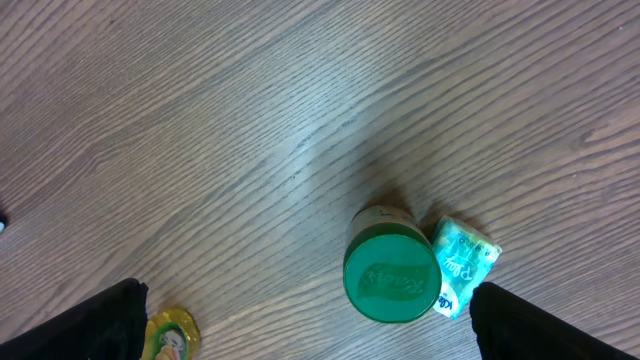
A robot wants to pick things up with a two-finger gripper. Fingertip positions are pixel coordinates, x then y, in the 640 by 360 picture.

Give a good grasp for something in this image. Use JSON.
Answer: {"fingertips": [[331, 270], [446, 250]]}

